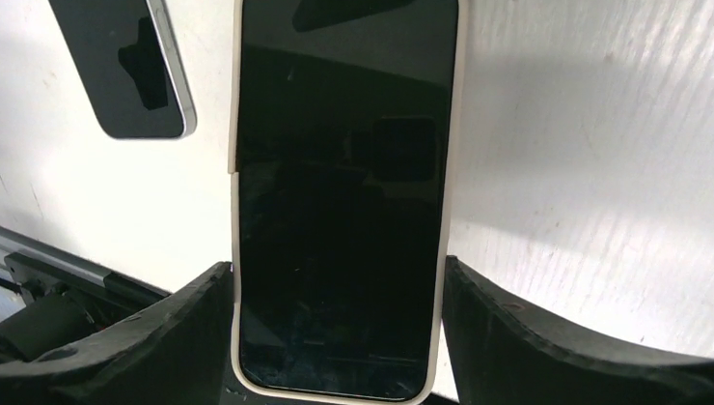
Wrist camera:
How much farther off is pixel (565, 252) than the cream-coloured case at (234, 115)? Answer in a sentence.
Behind the cream-coloured case at (234, 115), at a greater camera distance, sits pixel (565, 252), by 2.3 cm.

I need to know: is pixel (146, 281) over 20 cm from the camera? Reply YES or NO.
YES

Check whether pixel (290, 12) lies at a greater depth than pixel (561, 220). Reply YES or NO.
NO

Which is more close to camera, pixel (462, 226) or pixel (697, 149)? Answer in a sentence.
Between pixel (462, 226) and pixel (697, 149), the lens is nearest to pixel (697, 149).

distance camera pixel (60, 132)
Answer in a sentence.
The depth of pixel (60, 132) is 26.4 cm.

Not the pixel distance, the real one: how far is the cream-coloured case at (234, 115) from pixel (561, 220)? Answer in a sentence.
The vector from the cream-coloured case at (234, 115) to pixel (561, 220) has a length of 12.2 cm.

